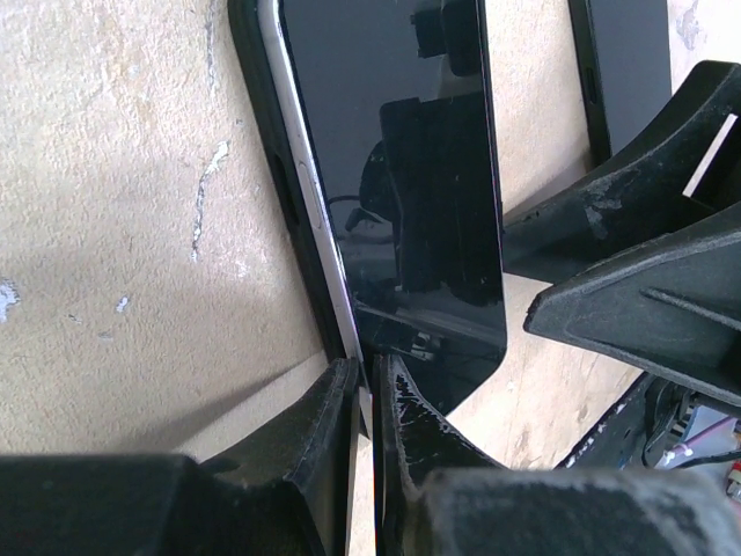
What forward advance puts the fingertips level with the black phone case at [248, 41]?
About 3.9 cm.
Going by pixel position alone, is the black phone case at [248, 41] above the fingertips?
Yes.
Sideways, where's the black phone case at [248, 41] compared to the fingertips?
2.6 cm left.
